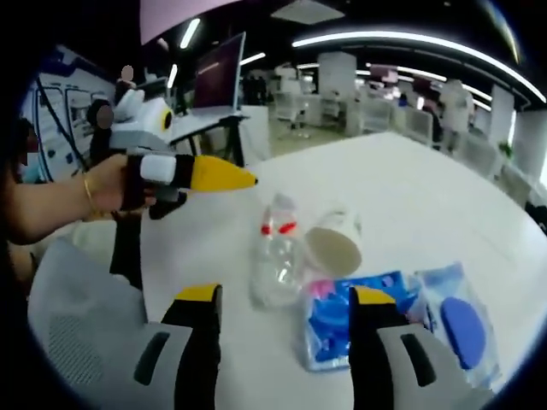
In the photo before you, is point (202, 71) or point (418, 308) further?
point (202, 71)

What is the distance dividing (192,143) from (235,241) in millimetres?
1240

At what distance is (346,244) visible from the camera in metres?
0.184

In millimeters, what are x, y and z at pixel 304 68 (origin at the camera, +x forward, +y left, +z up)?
(4001, -649, 3966)

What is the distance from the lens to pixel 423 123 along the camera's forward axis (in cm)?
144.0

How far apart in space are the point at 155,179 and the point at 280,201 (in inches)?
7.55

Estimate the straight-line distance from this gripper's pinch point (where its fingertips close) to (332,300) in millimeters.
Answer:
81

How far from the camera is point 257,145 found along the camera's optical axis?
72.74 inches

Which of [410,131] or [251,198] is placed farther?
[410,131]

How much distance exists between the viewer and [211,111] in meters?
0.464

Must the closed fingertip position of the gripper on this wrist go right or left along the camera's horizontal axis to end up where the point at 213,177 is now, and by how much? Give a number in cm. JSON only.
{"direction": "left", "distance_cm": 6.2}

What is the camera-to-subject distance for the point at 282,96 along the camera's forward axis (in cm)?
259.0

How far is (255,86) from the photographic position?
4.120 m

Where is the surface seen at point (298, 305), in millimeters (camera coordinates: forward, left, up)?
(186, -19, -111)

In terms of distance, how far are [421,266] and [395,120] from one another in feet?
9.806

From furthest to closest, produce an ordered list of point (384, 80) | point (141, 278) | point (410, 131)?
point (384, 80), point (410, 131), point (141, 278)

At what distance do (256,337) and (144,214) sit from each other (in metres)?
0.369

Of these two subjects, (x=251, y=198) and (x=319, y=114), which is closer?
(x=251, y=198)

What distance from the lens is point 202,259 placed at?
244 mm

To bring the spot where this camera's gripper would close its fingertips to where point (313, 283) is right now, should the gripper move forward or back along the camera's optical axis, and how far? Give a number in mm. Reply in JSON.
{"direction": "forward", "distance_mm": 68}

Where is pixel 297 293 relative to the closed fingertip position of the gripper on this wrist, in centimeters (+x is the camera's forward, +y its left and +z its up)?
(7.2, -0.8, -4.6)

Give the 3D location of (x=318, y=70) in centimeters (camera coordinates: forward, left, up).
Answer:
(392.6, -102.2, 386.3)

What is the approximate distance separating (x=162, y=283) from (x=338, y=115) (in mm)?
3813

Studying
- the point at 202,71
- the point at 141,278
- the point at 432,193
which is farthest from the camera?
the point at 202,71

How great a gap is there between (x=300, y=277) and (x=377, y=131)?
9.001 feet

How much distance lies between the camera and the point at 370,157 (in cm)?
51.9

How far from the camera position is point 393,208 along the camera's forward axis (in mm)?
312
